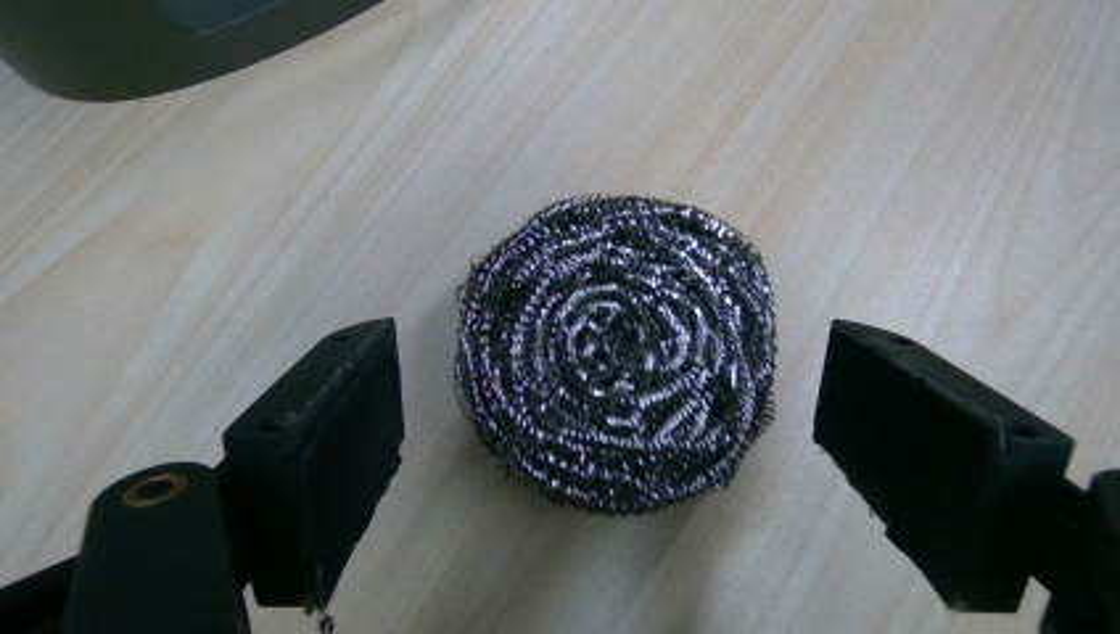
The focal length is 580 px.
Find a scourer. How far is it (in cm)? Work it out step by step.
Pixel: (616, 350)
Endpoints: (458, 355), (775, 355)
Size in pixels = 775 - 458 = 317 px
True size ≈ 5.3 cm
Distance from the camera = focal length × true size / size in pixels = 580 × 5.3 / 317 = 9.7 cm
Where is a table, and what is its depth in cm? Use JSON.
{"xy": [925, 159], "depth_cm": 14.5}
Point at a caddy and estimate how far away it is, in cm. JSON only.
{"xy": [133, 54], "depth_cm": 13.0}
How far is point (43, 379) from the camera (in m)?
0.128
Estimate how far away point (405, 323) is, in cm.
13.3
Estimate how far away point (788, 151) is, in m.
0.145
